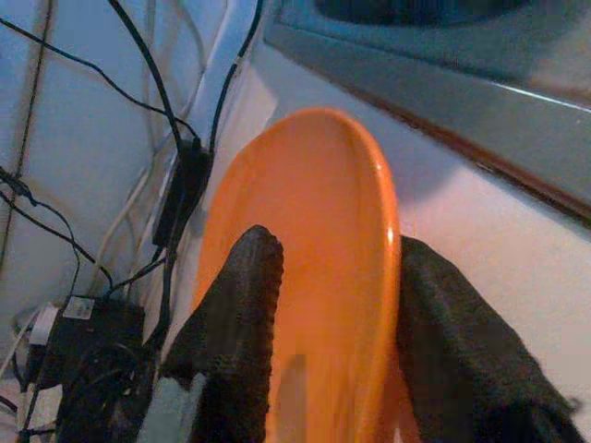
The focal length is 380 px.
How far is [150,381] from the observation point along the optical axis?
406mm

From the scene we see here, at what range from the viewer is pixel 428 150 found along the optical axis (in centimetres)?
13.3

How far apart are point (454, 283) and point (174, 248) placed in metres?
0.416

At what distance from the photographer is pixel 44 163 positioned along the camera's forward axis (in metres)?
0.433

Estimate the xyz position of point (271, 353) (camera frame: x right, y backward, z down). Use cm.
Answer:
(-0.5, -7.3, 2.5)

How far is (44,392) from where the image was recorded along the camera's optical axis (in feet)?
1.534

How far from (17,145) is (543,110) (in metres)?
0.490

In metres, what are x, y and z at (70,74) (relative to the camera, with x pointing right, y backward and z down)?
(-0.242, -0.390, -0.160)

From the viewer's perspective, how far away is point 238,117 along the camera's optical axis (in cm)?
37.9

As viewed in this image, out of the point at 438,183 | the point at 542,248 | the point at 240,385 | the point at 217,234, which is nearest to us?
the point at 240,385

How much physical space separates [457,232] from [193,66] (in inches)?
15.83

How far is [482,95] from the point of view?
120 millimetres

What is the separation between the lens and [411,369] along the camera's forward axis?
77 millimetres

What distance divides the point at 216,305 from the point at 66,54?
42.6 cm

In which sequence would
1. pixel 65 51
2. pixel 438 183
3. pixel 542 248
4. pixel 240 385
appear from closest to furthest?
pixel 240 385 < pixel 542 248 < pixel 438 183 < pixel 65 51

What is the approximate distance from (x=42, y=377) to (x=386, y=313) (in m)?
0.547

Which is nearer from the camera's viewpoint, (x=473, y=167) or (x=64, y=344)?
(x=473, y=167)

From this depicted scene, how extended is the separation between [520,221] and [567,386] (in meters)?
0.040

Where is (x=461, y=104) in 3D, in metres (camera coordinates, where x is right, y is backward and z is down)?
(0.055, -0.126, -0.041)

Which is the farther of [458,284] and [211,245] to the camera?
[211,245]

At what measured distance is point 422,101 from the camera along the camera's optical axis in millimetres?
142

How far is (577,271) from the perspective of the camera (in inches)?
3.27

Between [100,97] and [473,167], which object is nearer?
[473,167]
